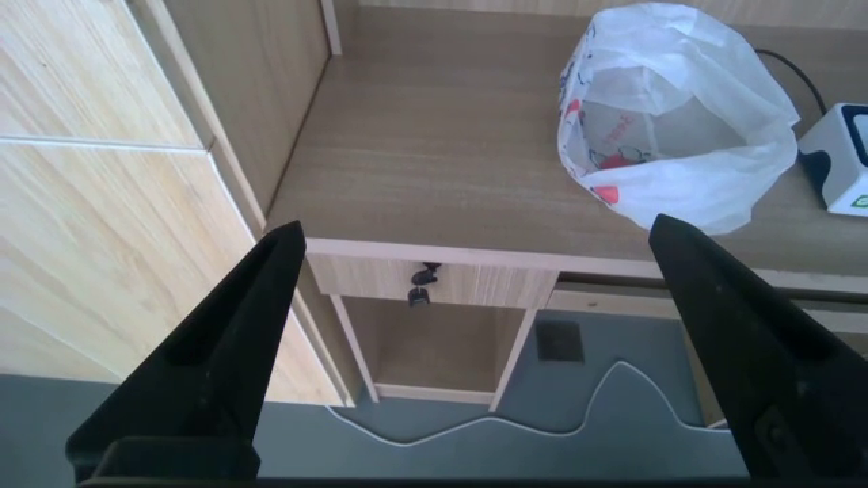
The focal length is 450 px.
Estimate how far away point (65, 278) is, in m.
0.588
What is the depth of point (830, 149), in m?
0.488
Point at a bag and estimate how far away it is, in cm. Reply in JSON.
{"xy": [673, 115], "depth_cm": 56.9}
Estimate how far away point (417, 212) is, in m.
0.481
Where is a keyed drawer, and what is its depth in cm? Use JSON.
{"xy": [427, 282], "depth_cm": 49.8}
